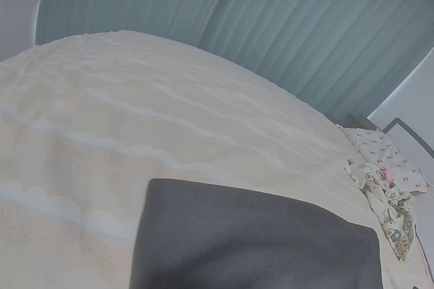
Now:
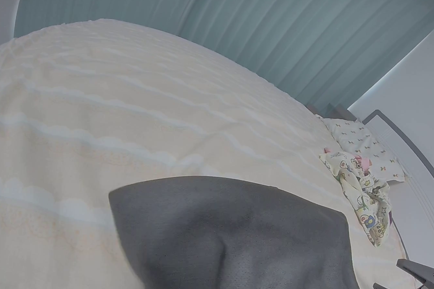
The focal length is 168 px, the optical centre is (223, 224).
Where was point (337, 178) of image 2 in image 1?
[363, 190]
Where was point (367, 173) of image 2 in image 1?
[392, 185]
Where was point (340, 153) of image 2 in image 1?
[365, 165]
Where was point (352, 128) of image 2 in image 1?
[373, 137]
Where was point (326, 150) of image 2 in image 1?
[350, 162]
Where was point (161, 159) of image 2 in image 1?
[196, 172]
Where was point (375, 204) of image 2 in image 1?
[401, 217]
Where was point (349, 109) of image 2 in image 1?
[369, 117]
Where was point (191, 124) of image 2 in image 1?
[222, 137]
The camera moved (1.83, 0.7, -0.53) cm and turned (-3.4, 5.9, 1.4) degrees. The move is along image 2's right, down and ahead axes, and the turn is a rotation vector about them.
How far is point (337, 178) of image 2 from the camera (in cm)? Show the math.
In image 1: (363, 190)
Lens distortion: too large to triangulate
Depth ≈ 43.6 cm
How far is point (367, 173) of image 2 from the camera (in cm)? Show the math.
In image 1: (392, 185)
Lens distortion: too large to triangulate
Depth ≈ 43.1 cm
